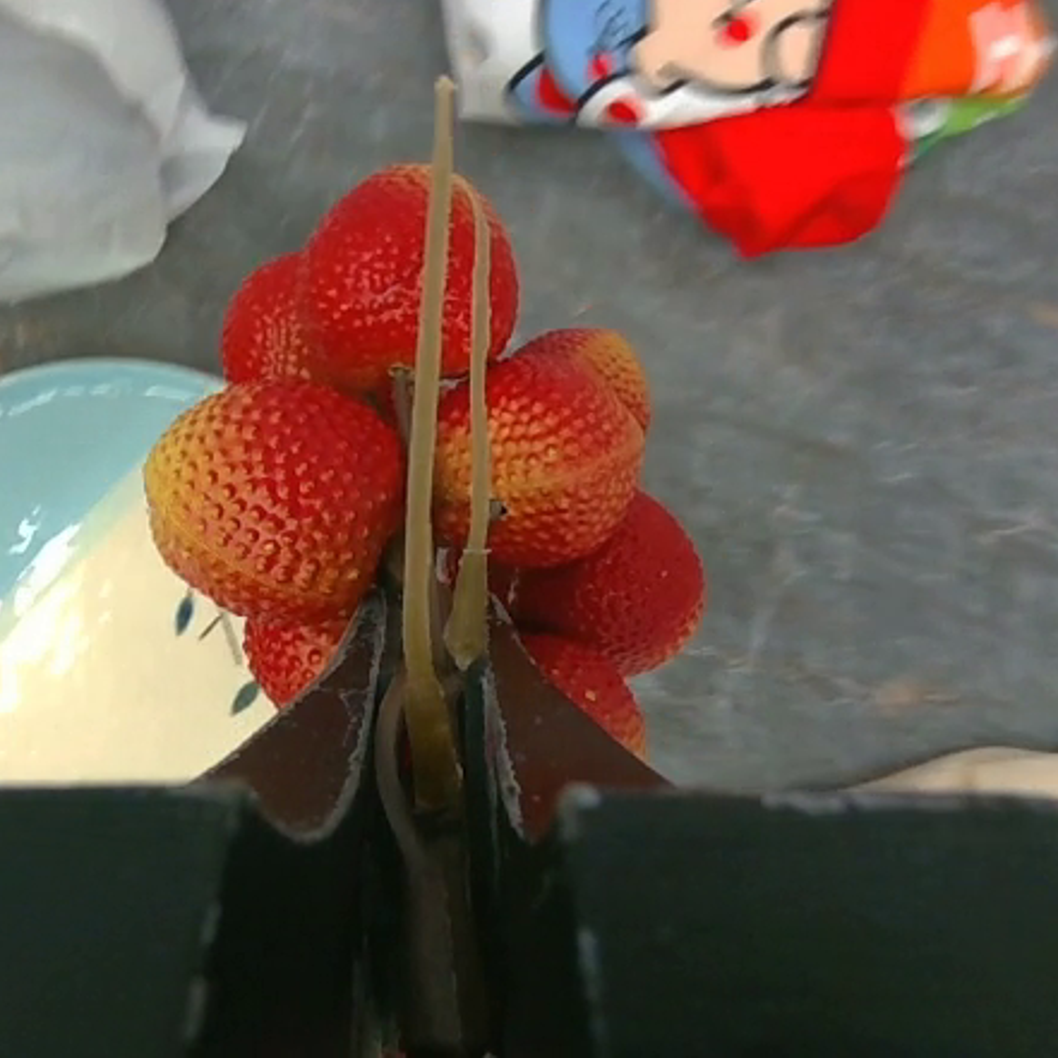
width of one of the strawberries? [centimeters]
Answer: 3.7 centimetres
